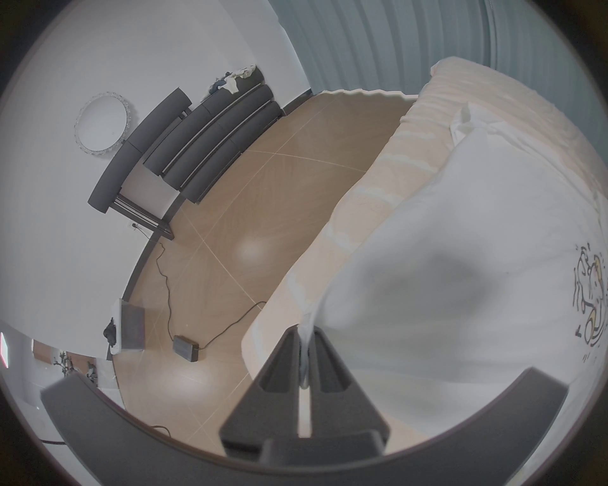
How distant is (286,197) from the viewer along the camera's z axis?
856 mm

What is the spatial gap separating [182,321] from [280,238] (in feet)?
2.59

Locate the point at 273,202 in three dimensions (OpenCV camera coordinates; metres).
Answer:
(-0.165, -0.223, 0.879)

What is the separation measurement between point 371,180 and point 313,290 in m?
0.17

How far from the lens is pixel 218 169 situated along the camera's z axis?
1.19 m

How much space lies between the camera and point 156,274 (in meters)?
1.09

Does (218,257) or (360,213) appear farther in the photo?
(218,257)

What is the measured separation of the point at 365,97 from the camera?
1073mm

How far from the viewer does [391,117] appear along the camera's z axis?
33.93 inches

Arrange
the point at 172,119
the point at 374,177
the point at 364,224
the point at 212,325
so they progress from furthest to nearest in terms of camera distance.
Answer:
the point at 172,119, the point at 212,325, the point at 374,177, the point at 364,224

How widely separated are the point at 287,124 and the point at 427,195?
154.1 centimetres

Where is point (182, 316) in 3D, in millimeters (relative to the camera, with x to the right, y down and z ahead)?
(-722, 445, 792)

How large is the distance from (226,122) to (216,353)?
1545mm

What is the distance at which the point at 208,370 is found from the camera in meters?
0.60

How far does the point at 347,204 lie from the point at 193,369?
1048 millimetres

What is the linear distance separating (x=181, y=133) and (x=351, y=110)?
127.7 cm

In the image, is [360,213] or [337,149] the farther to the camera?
[337,149]

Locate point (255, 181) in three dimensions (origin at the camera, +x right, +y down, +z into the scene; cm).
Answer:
(-31.7, -40.4, 102.7)

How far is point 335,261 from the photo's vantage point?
0.17 metres

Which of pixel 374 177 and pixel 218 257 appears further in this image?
pixel 218 257

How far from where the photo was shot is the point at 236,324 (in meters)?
0.66

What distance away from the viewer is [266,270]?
713 millimetres

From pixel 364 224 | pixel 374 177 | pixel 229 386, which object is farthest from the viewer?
pixel 229 386
